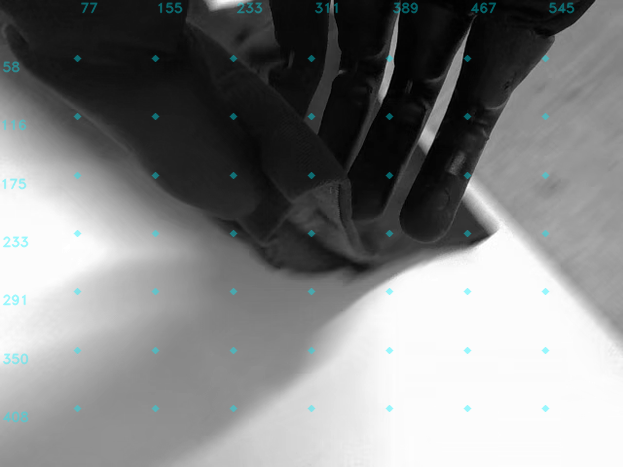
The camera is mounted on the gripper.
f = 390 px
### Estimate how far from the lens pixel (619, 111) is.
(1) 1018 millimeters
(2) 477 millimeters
(2)

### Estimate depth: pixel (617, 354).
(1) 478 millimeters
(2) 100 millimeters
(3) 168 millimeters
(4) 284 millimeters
(1)

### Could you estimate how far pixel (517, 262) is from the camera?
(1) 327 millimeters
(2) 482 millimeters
(2)

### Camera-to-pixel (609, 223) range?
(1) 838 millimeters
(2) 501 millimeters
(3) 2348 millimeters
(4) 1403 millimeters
(2)

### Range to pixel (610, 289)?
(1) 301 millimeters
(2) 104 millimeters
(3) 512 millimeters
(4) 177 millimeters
(3)

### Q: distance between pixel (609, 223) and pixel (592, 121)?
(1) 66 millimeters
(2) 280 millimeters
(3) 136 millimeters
(3)

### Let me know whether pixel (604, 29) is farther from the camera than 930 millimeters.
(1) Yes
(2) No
(2)

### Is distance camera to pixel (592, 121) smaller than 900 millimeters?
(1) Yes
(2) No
(1)

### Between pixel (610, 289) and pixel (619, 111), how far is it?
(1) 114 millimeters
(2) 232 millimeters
(2)

